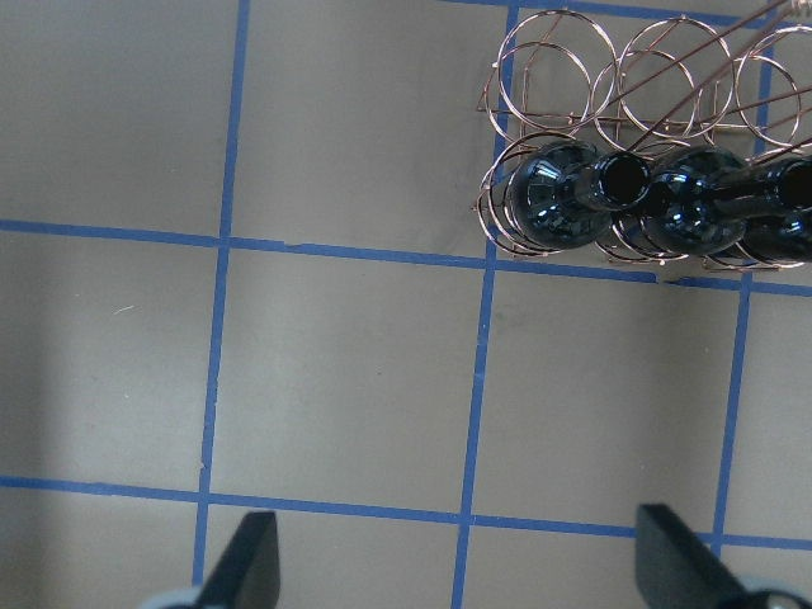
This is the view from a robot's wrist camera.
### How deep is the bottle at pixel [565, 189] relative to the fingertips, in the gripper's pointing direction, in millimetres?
About 191 millimetres

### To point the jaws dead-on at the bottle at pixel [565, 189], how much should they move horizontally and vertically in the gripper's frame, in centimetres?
7.8 centimetres to the right and 10.8 centimetres up

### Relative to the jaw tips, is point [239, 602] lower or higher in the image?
Lower

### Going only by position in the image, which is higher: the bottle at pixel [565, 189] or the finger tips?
The bottle at pixel [565, 189]

